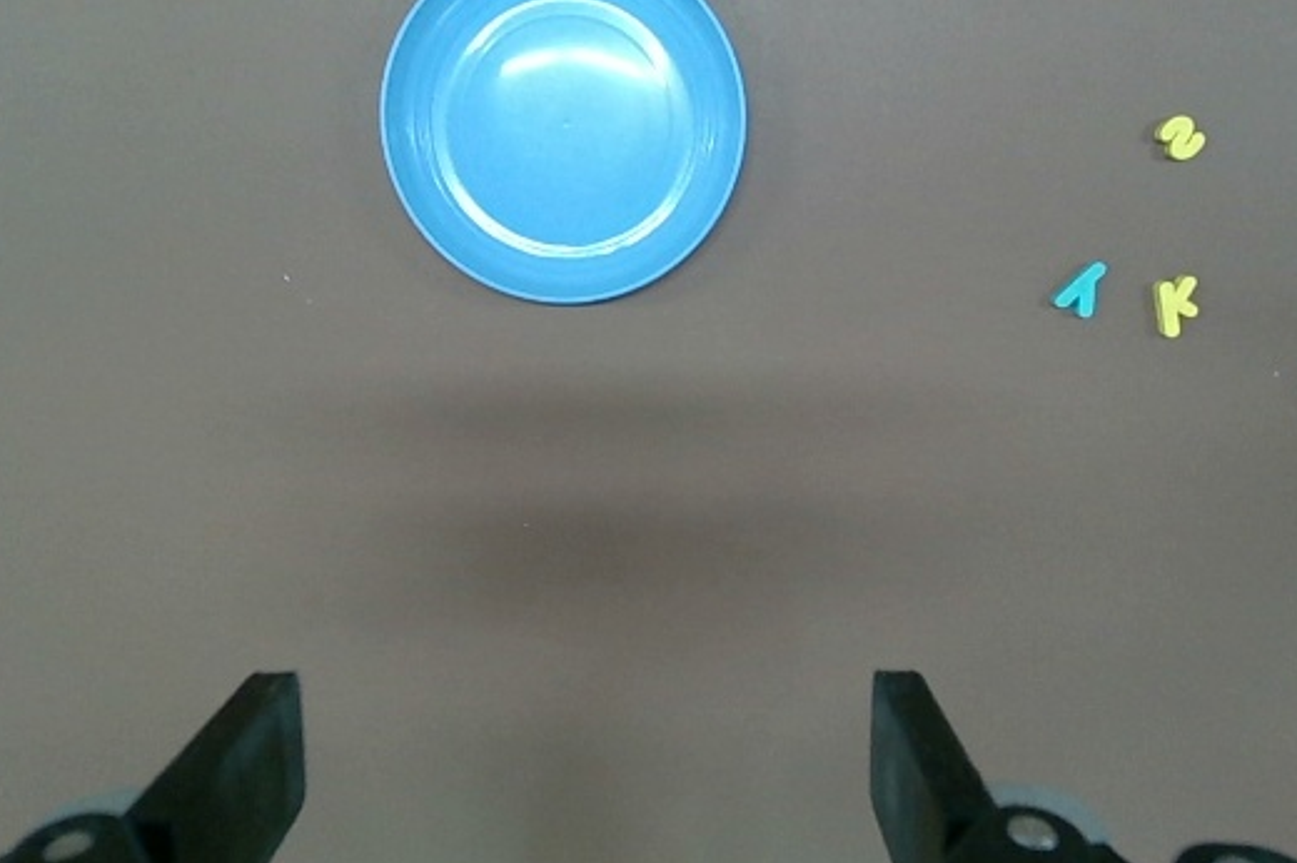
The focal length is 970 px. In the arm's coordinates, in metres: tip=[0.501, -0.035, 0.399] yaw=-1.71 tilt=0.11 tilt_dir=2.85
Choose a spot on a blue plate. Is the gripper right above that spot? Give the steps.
Blue plate: at (564, 118)
Going straight down, the gripper lands at: (644, 298)
Error right in the image ≈ -0.042 m
Error up in the image ≈ 0.103 m
Image right, in the arm's axes = (cos(yaw), sin(yaw)) = (cos(-1.71), sin(-1.71)) = (-0.139, -0.990)
Image up, in the arm's axes = (-sin(yaw), cos(yaw)) = (0.990, -0.139)
Move = error right × image right + error up × image up = -0.042 × (-0.139, -0.990) + 0.103 × (0.990, -0.139) = (0.108, 0.027) m
New position = tip + move = (0.501, -0.035) + (0.108, 0.027) = (0.609, -0.008) m
Length of the move = √(0.108² + 0.027²) = 0.111 m
Lined up (within 0.02 m)? 0.111 ≥ 0.02, so no
